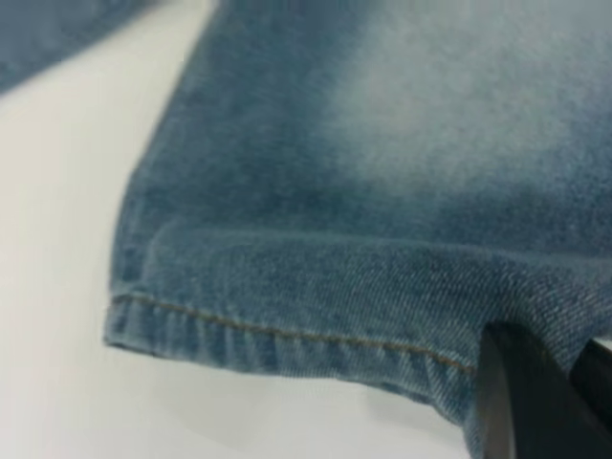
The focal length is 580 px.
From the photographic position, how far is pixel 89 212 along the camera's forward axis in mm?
301

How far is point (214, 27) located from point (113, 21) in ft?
0.179

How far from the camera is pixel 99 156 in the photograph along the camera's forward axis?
0.298 metres

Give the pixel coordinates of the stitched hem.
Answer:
(287,334)

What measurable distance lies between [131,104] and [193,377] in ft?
0.455

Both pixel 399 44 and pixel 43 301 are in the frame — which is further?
pixel 43 301

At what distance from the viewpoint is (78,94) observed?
11.77 inches

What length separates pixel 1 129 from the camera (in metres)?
0.312

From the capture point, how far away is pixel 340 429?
27.3cm

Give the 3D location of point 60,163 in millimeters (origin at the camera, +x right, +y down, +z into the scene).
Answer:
(-129, -38, 304)

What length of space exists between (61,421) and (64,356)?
1.37 inches

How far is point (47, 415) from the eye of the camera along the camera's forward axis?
12.33 inches

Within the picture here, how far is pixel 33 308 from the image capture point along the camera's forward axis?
312 millimetres

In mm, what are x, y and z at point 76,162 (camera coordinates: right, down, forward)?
(-120, -38, 301)

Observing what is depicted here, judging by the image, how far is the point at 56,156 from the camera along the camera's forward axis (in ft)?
0.998

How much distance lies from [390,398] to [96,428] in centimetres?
15.5

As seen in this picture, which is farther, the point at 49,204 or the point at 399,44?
the point at 49,204
